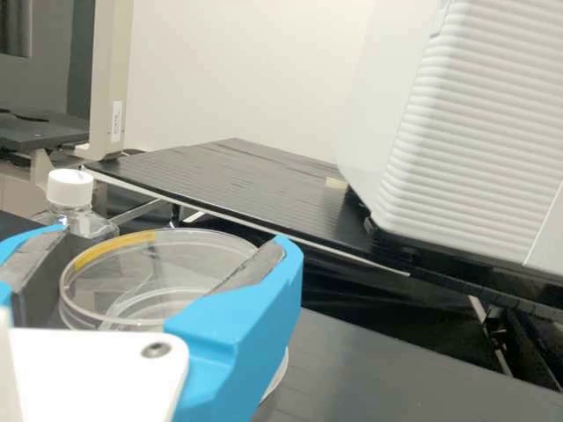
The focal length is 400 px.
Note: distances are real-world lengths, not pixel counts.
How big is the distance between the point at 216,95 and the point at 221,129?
93 mm

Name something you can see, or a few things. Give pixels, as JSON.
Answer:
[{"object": "clear round plastic lid", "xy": [181, 253]}]

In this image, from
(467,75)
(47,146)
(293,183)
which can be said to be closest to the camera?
(467,75)

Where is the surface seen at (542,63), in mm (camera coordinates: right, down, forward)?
(194, -109, 294)

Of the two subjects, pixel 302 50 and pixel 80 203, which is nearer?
pixel 80 203

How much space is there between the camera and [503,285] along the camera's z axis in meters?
0.412

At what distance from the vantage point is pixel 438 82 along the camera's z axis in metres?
0.303

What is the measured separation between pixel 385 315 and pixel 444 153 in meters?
0.430

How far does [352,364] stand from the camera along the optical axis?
24.0 centimetres

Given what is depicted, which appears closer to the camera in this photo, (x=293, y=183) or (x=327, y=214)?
(x=327, y=214)

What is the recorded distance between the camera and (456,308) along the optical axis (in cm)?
75.6

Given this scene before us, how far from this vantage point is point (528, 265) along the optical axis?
34.6cm

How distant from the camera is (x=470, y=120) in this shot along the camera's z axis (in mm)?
311

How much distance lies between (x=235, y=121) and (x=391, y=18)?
0.662 metres

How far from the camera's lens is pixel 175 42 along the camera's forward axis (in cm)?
109.0

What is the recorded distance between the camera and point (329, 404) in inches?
8.06

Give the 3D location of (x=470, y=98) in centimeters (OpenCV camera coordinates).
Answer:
(14.5, -8.6, 30.6)

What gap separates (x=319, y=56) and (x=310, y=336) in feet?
2.935
